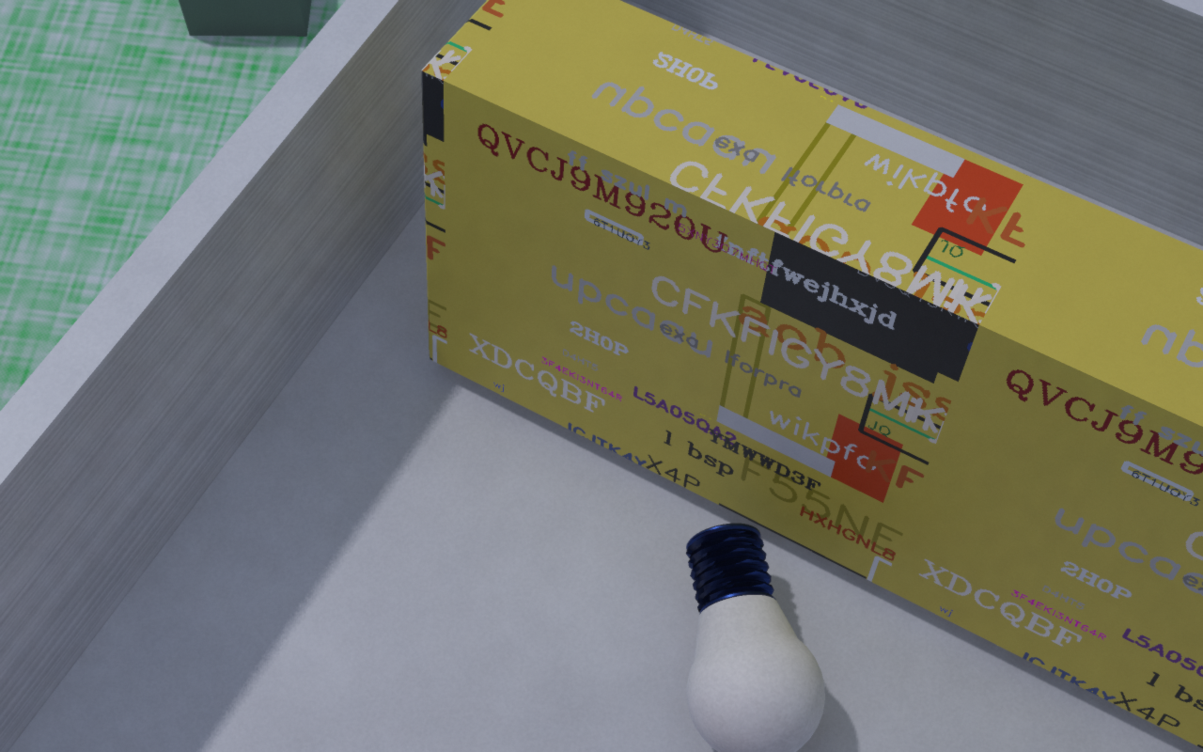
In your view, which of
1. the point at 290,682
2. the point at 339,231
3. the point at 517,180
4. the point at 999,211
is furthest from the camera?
the point at 339,231

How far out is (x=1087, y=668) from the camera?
0.37 metres

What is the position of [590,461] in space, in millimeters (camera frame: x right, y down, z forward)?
(-2, 20, 413)

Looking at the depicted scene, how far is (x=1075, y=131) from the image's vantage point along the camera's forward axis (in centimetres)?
43.3

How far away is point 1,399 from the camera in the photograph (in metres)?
0.43

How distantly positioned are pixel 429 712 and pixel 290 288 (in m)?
0.10

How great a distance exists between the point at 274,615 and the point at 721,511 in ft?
0.33

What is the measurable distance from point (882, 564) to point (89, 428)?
0.17 meters

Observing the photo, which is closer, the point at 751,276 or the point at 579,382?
the point at 751,276

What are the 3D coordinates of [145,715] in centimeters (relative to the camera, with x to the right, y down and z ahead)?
(-9.7, 7.2, 38.4)

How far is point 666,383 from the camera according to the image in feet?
1.24

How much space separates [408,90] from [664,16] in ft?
0.31

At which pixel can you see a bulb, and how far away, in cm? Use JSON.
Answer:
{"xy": [746, 650], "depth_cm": 36.1}

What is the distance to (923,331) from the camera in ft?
1.07

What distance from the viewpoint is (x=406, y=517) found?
407 millimetres

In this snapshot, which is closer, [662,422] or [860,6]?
[662,422]

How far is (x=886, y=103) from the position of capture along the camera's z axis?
0.46 meters

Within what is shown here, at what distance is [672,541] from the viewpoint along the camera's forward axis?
40.3 centimetres
